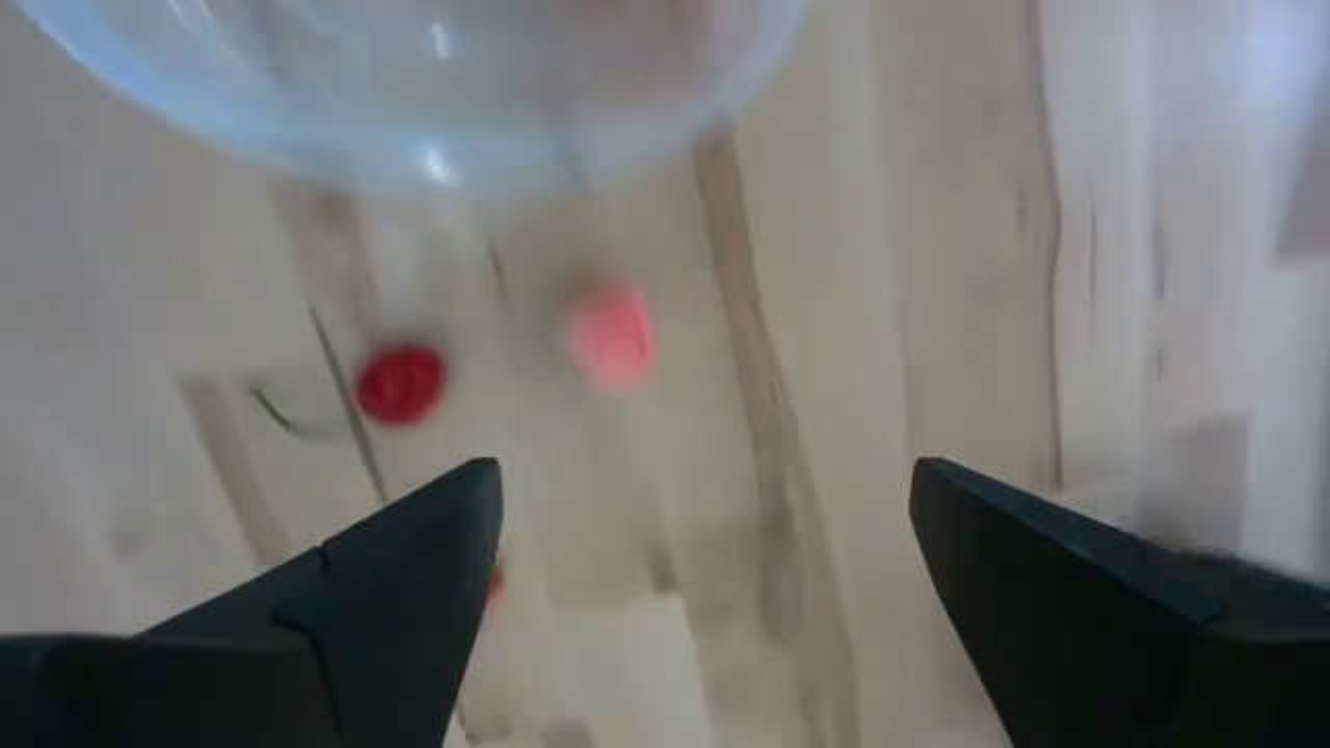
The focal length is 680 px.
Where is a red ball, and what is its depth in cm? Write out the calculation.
Position in the image: (404, 375)
Opposite edges: (356, 384), (445, 384)
Size in the image = 445 − 356 = 89 px
True size ≈ 2.4 cm
Depth = focal length × true size ÷ size in the image = 680 × 2.4 ÷ 89 = 18.3 cm
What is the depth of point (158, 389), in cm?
19.7
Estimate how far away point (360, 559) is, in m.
0.070
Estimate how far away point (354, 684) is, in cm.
6.3
